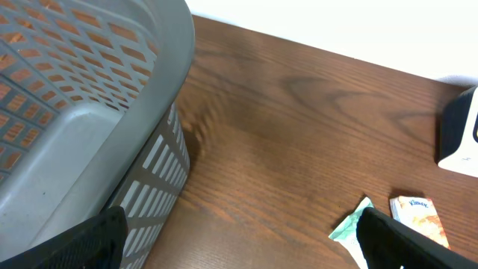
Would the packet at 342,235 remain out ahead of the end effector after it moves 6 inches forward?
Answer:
yep
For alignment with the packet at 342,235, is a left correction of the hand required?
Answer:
nope
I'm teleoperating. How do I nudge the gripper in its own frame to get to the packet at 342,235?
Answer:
5.9 inches right / 8.5 inches down / 7.2 inches forward
